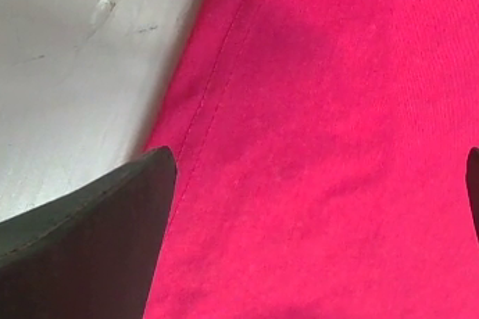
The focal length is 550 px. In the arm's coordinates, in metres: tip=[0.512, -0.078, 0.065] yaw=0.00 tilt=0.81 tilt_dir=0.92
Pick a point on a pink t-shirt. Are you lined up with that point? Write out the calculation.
Pink t-shirt: pixel (396, 20)
Going straight down, the gripper lands at: (244, 107)
Error right in the image ~ 0.063 m
Error up in the image ~ 0.025 m
Image right, in the arm's axes = (cos(yaw), sin(yaw)) = (cos(0.00), sin(0.00)) = (1.000, 0.000)
Image up, in the arm's axes = (-sin(yaw), cos(yaw)) = (0.000, 1.000)
Move = error right * image right + error up * image up = 0.063 * (1.000, 0.000) + 0.025 * (0.000, 1.000) = (0.063, 0.025) m
Target = tip + move = (0.512, -0.078) + (0.063, 0.025) = (0.575, -0.053) m
Distance to move = sqrt(0.063**2 + 0.025**2) = 0.068 m
Lined up (within 0.02 m)? 0.068 >= 0.02, so no
